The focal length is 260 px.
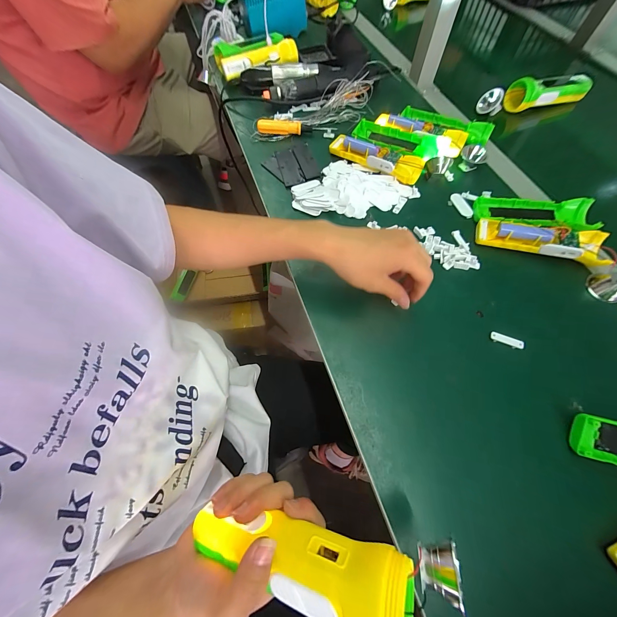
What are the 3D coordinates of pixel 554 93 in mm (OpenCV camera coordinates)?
(500, -436, 537)

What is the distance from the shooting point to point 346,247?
0.276 m

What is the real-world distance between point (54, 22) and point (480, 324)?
40.37 inches

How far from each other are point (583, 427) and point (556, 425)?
0.025 m

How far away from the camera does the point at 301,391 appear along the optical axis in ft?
1.752

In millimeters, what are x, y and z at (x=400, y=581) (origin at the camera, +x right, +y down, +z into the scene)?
(55, 162, 157)

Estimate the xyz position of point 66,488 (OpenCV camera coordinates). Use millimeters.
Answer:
(-165, 122, 180)

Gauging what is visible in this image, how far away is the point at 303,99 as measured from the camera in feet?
1.801

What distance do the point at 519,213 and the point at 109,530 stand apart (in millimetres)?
625

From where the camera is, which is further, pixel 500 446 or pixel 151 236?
pixel 500 446

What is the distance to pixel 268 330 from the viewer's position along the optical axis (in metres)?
0.895

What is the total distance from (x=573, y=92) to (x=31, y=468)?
97.3cm

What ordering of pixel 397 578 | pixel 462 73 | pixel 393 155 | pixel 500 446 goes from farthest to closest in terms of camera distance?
pixel 462 73
pixel 393 155
pixel 500 446
pixel 397 578

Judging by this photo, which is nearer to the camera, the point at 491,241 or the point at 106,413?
the point at 106,413

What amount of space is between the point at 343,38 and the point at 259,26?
0.209 meters

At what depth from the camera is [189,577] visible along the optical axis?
193 mm

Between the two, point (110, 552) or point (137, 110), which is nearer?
point (110, 552)

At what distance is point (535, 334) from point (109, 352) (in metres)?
0.472

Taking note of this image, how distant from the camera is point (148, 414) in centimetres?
25.1

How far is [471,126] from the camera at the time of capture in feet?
1.603

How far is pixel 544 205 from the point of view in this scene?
410mm

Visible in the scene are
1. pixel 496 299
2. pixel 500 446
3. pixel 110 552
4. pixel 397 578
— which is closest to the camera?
pixel 397 578

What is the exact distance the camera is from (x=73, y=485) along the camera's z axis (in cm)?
18.4
